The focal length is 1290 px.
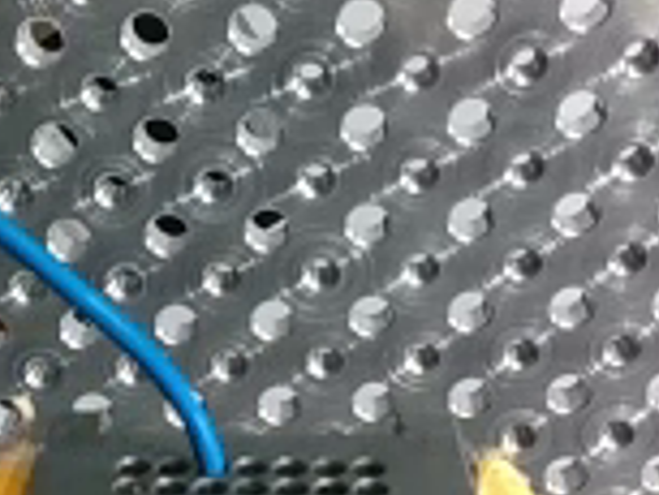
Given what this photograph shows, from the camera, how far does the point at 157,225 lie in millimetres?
260

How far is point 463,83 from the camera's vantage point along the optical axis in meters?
0.249

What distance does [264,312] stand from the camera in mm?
267

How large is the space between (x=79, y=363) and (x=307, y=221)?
5.8 centimetres

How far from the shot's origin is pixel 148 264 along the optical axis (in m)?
0.262

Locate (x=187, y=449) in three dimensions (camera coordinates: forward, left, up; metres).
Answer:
(0.121, 0.013, -0.019)

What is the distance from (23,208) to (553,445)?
0.122 metres

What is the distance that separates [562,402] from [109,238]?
10.1 centimetres

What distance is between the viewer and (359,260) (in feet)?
0.861

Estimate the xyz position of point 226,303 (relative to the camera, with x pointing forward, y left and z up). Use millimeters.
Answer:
(265, 21, -11)

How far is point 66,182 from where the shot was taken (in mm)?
255

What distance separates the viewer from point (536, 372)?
0.272m

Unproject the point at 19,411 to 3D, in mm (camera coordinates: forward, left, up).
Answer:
(275, 67, -35)

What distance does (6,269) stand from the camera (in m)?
0.262

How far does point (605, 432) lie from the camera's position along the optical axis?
27.9 cm
